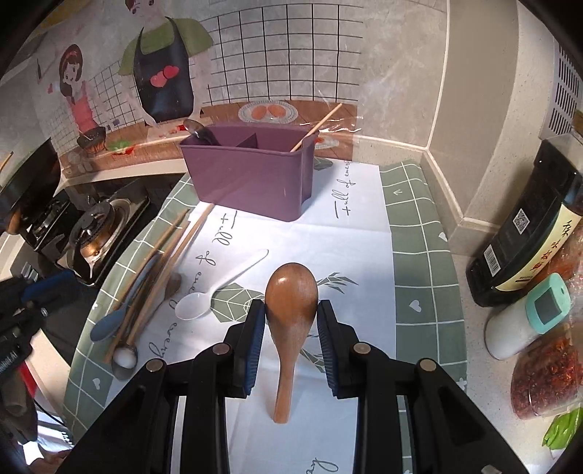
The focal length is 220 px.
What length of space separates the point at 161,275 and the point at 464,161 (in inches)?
17.23

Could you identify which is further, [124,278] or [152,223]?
[152,223]

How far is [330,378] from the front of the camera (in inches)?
2.96

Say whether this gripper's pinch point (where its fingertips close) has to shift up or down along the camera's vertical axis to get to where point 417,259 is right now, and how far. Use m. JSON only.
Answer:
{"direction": "up", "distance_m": 0.022}

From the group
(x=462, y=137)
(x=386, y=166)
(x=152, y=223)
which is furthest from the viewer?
(x=386, y=166)

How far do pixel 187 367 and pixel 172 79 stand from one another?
1.675 ft

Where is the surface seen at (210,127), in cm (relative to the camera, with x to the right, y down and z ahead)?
(-13.2, -19.7, 31.3)

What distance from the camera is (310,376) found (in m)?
0.181

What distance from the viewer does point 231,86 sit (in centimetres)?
33.2

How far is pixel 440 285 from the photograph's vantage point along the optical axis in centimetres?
22.1

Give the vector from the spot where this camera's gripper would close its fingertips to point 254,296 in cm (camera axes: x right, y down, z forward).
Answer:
(-4.1, 1.7, 11.1)

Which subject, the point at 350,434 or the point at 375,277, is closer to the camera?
the point at 350,434

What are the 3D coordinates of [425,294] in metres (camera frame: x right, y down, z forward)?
(0.155, 0.053, 0.221)

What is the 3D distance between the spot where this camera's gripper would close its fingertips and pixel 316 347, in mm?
95

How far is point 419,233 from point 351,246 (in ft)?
0.329

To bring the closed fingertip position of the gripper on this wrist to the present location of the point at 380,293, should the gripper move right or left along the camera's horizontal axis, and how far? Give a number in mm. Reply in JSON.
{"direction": "right", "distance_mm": 99}

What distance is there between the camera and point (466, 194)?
221 millimetres

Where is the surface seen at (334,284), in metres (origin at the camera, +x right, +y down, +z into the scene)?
(0.049, 0.041, 0.245)

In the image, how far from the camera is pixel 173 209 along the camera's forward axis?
325mm

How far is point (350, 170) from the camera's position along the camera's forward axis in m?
0.385

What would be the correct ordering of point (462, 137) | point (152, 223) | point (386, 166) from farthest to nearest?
1. point (386, 166)
2. point (152, 223)
3. point (462, 137)

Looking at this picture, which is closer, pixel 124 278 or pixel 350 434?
pixel 350 434

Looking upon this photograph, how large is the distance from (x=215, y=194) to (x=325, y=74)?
0.276 m

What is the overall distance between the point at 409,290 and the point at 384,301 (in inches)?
1.35

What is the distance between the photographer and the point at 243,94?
344mm

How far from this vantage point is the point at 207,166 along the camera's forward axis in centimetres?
28.0

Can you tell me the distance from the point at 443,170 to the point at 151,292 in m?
0.464
